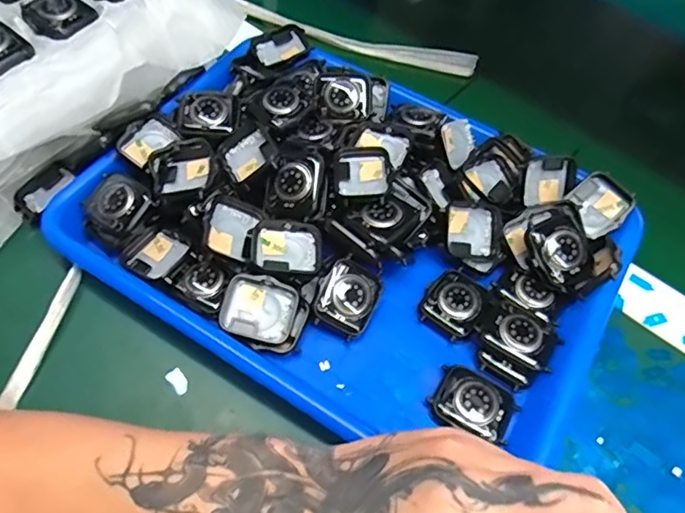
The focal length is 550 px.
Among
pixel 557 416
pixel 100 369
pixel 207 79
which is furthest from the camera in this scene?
pixel 207 79

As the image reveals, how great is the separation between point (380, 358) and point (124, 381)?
6.01 inches

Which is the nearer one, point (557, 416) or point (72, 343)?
point (557, 416)

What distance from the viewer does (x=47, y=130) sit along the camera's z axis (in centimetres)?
34.8

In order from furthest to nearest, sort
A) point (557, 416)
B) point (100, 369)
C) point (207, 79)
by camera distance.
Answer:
point (207, 79)
point (100, 369)
point (557, 416)

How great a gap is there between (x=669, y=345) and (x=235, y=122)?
1.059ft

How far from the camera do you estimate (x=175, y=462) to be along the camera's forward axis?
24.0cm

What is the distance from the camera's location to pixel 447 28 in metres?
2.621

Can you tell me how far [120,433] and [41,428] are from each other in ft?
0.143

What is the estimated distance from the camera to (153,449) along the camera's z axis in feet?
0.807

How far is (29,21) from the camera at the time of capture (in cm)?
36.6

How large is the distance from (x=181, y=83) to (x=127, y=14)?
5.6 cm

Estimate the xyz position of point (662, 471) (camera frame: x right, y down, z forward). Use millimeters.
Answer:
(181, 122, 310)

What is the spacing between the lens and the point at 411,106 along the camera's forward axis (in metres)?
0.408

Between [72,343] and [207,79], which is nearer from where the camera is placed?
[72,343]

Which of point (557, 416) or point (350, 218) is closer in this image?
point (557, 416)

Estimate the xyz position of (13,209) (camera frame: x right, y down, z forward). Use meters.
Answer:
(-0.225, -0.032, 0.374)

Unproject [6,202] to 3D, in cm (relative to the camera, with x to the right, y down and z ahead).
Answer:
(-22.7, -3.6, 37.0)

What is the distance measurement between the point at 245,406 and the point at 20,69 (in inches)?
9.93

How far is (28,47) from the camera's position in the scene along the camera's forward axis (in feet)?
1.156

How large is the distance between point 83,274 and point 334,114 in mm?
200

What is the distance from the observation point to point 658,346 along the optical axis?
353 millimetres

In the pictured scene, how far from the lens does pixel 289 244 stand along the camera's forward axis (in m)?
0.350
